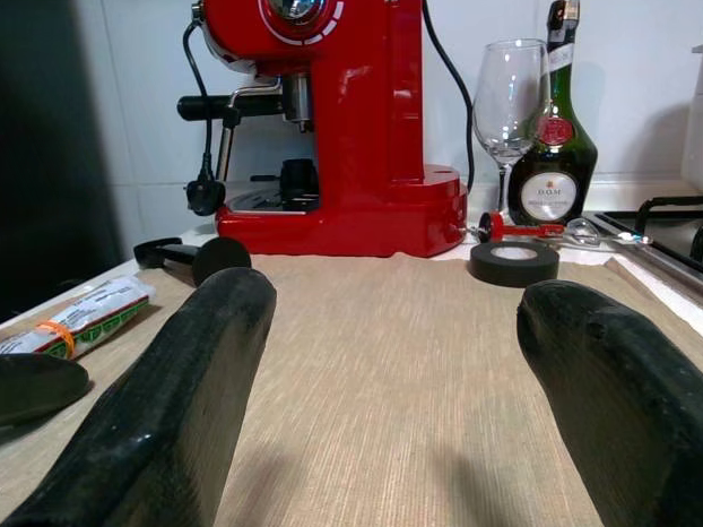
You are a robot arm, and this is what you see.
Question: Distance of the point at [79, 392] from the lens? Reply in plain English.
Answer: Looking through the camera, the point at [79, 392] is about 0.221 m away.

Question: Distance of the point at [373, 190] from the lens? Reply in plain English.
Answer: Looking through the camera, the point at [373, 190] is about 0.431 m away.

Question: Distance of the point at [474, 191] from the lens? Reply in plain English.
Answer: Looking through the camera, the point at [474, 191] is about 0.568 m away.

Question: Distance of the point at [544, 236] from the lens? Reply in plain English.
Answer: Looking through the camera, the point at [544, 236] is about 0.456 m away.

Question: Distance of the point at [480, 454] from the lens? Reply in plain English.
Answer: Looking through the camera, the point at [480, 454] is about 0.175 m away.

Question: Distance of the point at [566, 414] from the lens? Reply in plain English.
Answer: Looking through the camera, the point at [566, 414] is about 0.086 m away.

